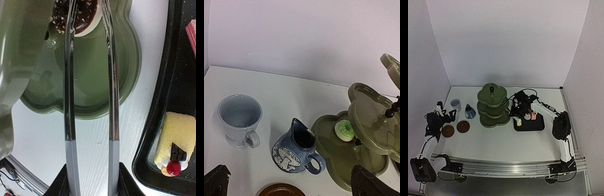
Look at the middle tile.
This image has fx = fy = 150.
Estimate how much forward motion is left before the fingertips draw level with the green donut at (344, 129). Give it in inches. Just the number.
10.3
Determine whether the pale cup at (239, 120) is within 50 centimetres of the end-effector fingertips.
yes
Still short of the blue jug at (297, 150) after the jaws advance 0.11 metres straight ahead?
yes
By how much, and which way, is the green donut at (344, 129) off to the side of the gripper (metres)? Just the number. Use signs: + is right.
+0.156
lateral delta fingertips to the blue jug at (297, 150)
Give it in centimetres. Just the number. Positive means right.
+1.2
